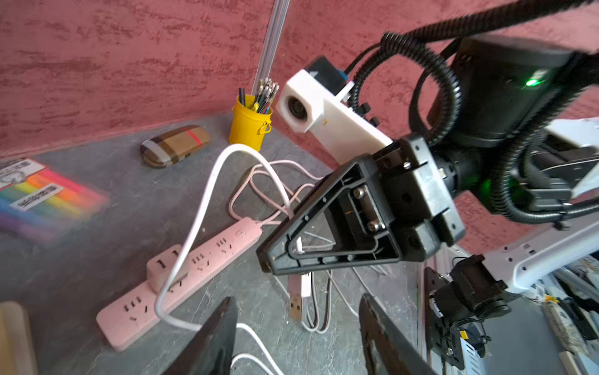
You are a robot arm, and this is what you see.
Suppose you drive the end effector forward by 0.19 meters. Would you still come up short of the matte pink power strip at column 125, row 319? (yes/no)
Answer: No
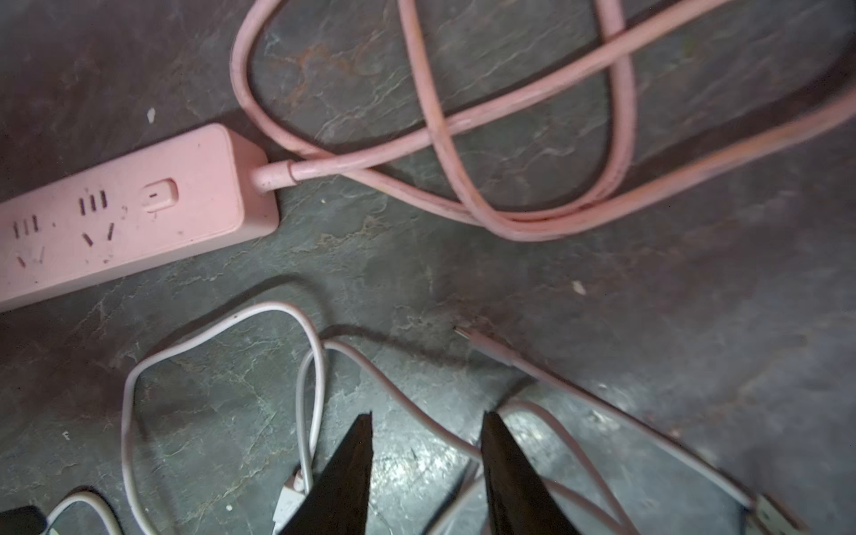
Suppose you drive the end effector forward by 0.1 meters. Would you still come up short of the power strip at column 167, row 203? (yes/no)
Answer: No
